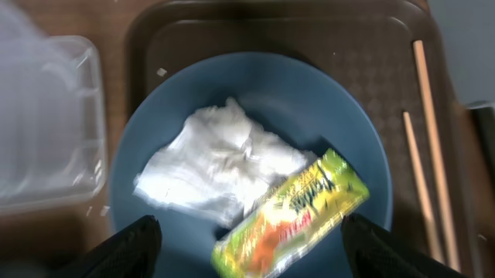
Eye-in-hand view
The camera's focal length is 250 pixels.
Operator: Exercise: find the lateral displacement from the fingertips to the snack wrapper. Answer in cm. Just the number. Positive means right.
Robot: 4.6
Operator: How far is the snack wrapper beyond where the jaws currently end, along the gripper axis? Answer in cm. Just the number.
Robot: 8.8
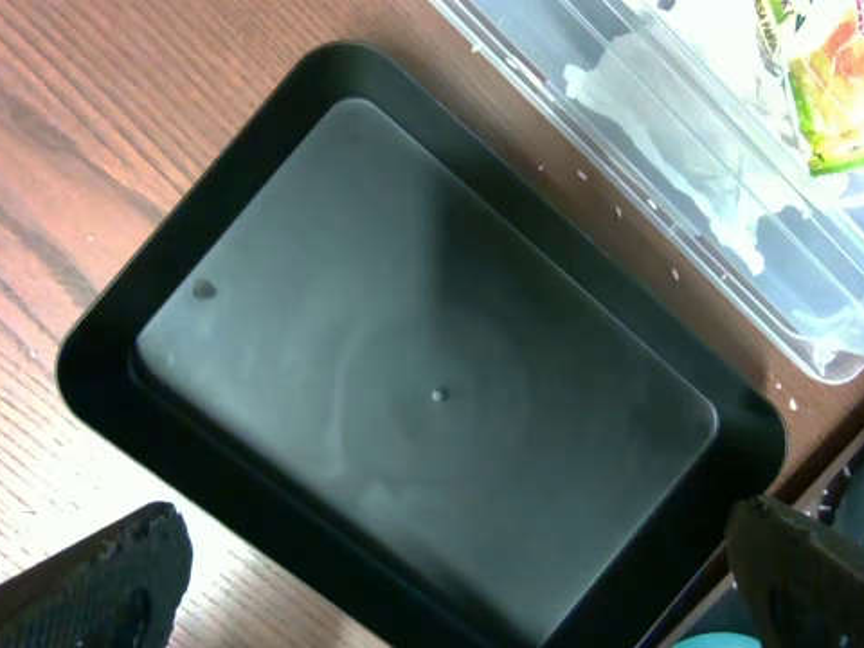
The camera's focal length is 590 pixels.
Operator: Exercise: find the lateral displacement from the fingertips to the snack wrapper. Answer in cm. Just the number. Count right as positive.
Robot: 15.9
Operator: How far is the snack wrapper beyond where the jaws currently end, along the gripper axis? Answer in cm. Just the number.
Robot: 19.1
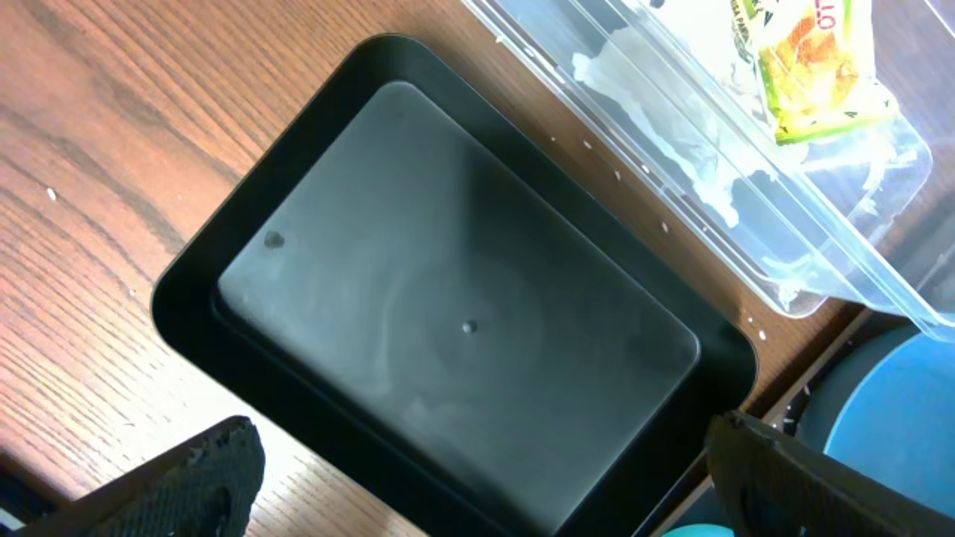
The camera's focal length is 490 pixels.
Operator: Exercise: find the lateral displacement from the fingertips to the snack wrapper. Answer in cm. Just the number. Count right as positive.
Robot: 16.0
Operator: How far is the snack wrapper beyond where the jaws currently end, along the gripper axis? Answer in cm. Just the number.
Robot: 19.0
